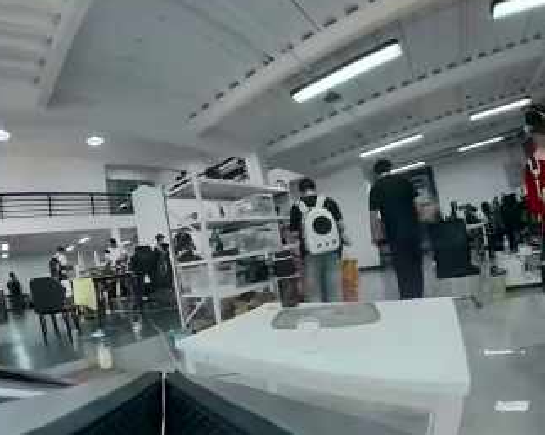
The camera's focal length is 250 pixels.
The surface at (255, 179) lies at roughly 4.58 m from the camera.
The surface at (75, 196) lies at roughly 6.40 m from the camera.
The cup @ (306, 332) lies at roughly 0.64 m from the camera.
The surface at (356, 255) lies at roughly 7.10 m from the camera.
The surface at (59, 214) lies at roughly 5.91 m from the camera.
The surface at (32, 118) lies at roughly 1.70 m from the camera.
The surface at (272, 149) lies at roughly 5.06 m from the camera.
